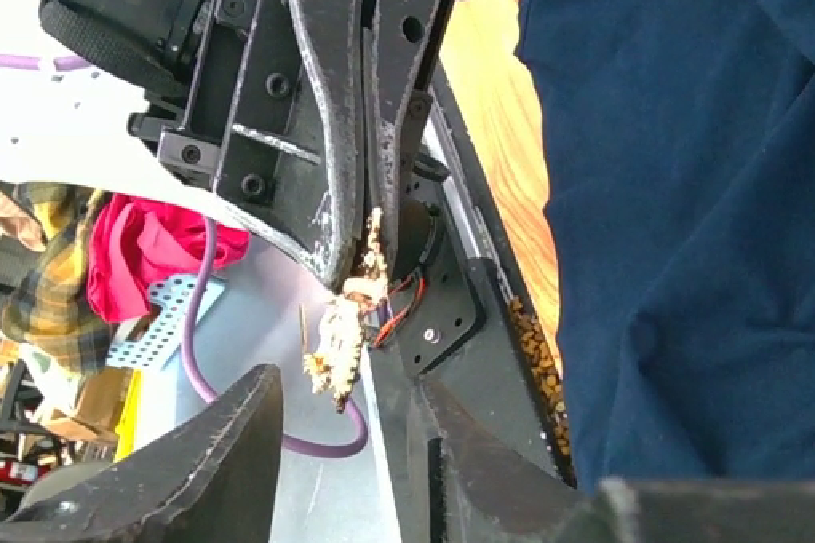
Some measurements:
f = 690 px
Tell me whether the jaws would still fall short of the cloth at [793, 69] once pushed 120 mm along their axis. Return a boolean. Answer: True
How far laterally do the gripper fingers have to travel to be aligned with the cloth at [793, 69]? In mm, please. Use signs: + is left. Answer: -190
